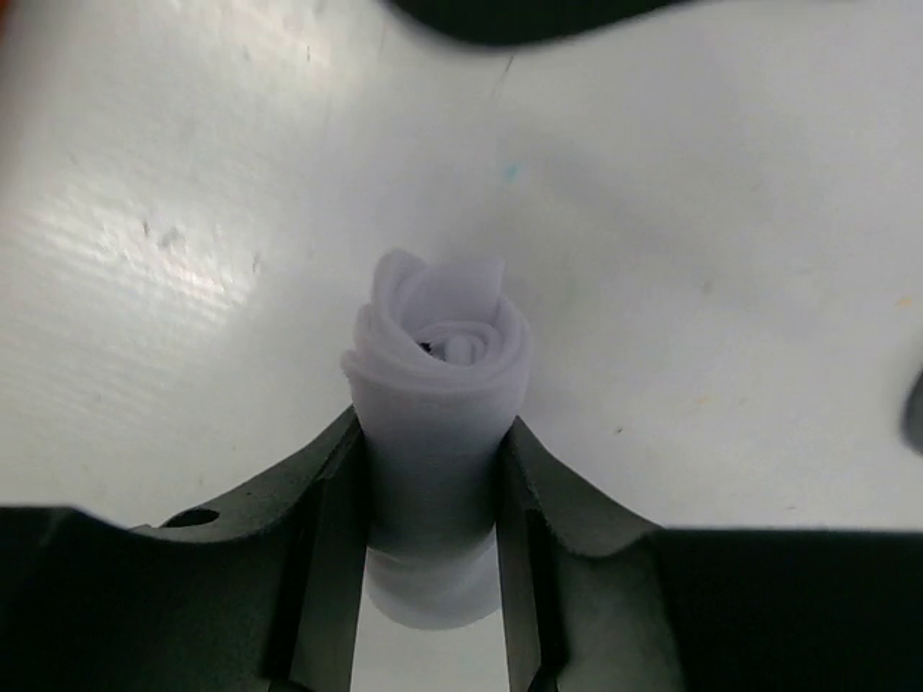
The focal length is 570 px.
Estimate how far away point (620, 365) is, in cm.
24.6
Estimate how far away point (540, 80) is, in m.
0.20
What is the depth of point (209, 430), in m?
0.22
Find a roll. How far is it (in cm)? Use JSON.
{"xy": [437, 364], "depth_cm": 11.1}
